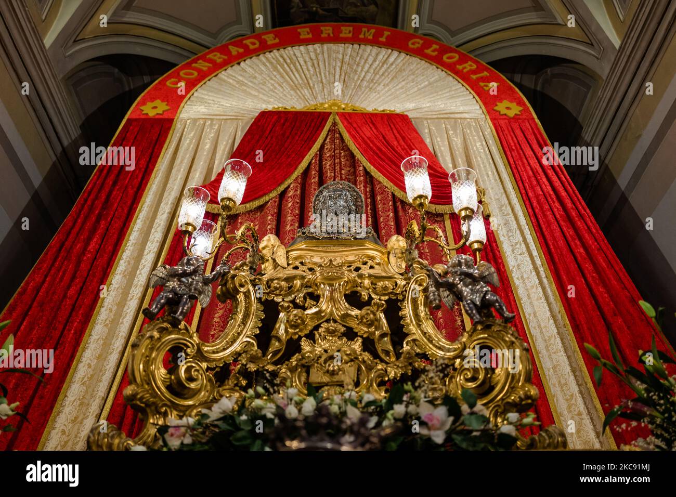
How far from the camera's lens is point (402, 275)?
110 inches

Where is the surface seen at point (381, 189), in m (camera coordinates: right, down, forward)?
(0.29, -0.39, 4.06)

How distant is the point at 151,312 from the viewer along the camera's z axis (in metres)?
2.29

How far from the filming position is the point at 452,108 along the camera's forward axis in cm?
474

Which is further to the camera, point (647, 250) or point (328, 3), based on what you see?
point (328, 3)

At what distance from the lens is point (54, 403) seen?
9.06ft

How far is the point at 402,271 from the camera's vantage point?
9.34 ft

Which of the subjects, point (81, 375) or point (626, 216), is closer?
point (81, 375)

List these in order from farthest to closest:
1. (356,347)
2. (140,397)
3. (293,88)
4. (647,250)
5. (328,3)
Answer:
1. (328,3)
2. (293,88)
3. (647,250)
4. (356,347)
5. (140,397)

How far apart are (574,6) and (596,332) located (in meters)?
3.33

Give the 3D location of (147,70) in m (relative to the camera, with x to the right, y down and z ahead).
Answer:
(-1.83, -1.71, 5.89)

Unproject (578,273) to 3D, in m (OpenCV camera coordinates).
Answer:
(1.31, 0.14, 3.33)

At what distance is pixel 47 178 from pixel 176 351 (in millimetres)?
2949

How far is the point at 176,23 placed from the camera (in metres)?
5.75

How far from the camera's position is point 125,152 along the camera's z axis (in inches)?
167

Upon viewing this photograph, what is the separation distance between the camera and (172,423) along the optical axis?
184cm

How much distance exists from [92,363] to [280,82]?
115 inches

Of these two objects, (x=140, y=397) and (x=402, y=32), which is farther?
(x=402, y=32)

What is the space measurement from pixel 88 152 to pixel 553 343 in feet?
13.3

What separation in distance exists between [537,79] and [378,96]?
1.85 m

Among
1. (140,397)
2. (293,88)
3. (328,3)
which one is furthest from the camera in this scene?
(328,3)

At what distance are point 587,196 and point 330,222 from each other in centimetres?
277

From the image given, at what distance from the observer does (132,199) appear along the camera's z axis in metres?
3.88
